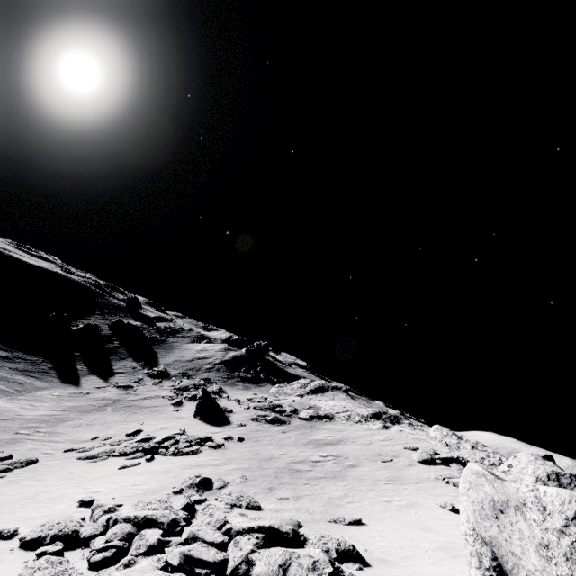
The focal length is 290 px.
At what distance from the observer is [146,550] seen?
19.8 ft

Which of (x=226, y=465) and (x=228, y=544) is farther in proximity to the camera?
(x=226, y=465)

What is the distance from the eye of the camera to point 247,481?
1190cm

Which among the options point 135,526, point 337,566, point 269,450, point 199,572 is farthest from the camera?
point 269,450

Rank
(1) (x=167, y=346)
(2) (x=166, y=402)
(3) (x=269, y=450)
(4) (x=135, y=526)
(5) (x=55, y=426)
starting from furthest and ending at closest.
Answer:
1. (1) (x=167, y=346)
2. (2) (x=166, y=402)
3. (5) (x=55, y=426)
4. (3) (x=269, y=450)
5. (4) (x=135, y=526)

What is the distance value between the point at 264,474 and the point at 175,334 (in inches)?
1795

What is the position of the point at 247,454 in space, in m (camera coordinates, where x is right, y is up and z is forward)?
(-2.20, -8.98, 15.49)

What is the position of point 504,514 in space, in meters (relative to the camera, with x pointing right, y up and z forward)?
(3.32, -3.48, 4.42)

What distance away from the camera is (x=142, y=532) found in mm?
6652

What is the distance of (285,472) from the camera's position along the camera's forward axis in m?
13.3

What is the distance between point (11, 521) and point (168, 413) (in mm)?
17322

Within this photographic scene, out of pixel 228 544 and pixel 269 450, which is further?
pixel 269 450

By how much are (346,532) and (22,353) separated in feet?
133

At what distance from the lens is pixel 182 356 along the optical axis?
141 ft

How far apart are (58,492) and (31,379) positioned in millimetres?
23970

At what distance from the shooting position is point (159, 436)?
1966cm

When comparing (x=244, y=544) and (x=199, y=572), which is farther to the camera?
(x=244, y=544)

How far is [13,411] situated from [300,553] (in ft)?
86.8

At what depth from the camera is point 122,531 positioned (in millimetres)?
6883

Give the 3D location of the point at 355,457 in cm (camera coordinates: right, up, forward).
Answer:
(383, -968, 1644)

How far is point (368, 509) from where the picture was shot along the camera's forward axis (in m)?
10.3

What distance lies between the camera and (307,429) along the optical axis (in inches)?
868

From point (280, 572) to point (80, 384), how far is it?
110 feet
